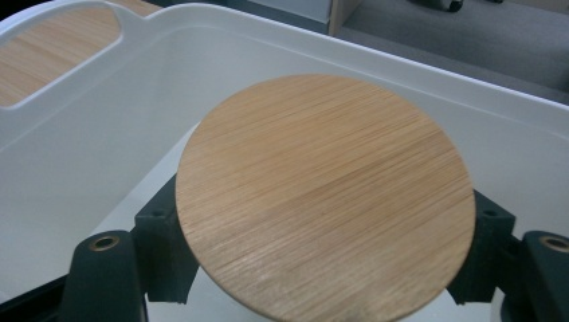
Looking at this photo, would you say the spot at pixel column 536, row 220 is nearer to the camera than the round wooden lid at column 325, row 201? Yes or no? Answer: No
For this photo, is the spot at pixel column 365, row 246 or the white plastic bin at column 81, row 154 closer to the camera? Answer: The spot at pixel column 365, row 246
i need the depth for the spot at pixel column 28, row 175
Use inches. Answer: About 5.5 inches
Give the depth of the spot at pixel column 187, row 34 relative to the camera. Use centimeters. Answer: About 19.3 centimeters
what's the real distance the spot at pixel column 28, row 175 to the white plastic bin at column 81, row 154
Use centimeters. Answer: About 2.7 centimeters
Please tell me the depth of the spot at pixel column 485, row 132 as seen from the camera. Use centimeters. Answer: About 15.8 centimeters
